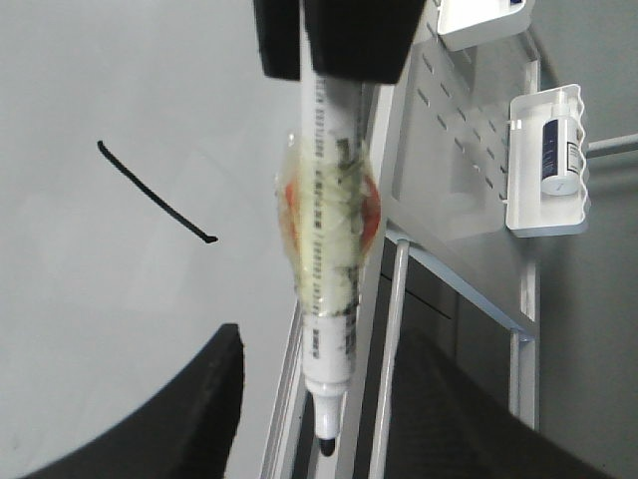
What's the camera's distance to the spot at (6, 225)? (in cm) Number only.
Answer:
15.9
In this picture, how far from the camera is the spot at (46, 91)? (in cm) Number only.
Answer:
17.2
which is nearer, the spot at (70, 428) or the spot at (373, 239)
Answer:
spot at (373, 239)
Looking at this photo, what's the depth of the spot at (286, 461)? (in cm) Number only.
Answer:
24.4
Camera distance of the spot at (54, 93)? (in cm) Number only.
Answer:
17.4
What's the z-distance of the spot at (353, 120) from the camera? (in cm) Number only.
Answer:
7.8
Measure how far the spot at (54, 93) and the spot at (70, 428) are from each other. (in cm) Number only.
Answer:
11.6
